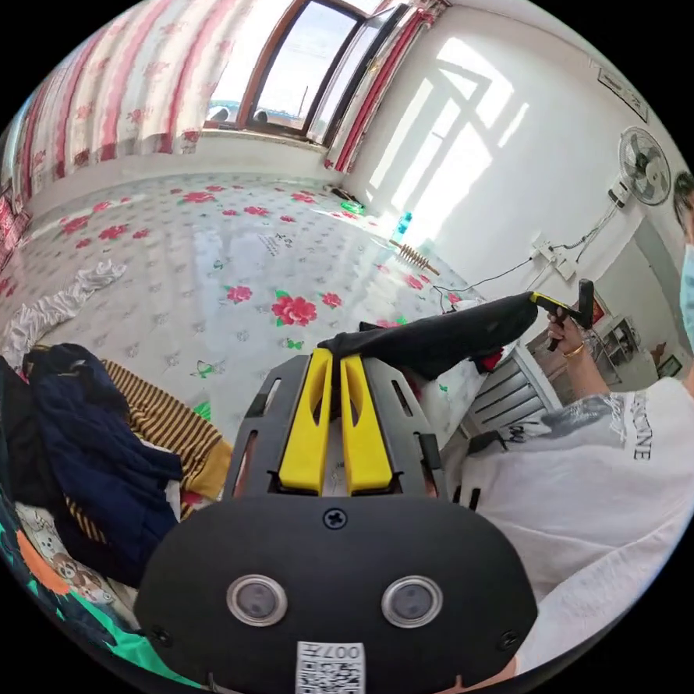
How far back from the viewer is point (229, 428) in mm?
415

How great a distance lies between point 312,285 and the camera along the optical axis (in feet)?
2.749

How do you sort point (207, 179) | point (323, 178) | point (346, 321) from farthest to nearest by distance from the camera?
1. point (323, 178)
2. point (207, 179)
3. point (346, 321)

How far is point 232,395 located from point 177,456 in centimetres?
18.9

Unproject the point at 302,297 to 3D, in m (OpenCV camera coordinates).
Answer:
(-0.161, -0.179, 0.769)

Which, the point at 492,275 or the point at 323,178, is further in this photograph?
the point at 323,178

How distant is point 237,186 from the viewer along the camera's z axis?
1240mm

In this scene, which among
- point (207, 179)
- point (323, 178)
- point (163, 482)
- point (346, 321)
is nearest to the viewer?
point (163, 482)

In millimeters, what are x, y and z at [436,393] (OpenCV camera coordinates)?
(320, 164, 740)

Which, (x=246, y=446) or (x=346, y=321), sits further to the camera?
(x=346, y=321)

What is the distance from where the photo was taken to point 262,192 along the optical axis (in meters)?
1.297

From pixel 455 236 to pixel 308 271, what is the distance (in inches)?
49.01

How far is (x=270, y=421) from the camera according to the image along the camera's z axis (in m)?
0.076

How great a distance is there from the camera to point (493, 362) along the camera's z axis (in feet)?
3.051

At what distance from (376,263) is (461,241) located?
2.616ft

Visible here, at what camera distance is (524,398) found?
128.7cm

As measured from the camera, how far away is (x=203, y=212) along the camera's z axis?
88.4 cm

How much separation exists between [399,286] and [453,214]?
886 mm

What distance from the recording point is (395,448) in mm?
70

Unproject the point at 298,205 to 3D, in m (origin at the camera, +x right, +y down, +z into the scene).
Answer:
(-0.340, -1.006, 1.350)

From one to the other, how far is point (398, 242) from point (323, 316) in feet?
3.723

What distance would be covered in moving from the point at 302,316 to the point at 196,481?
1.819ft

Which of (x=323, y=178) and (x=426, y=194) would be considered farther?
(x=323, y=178)
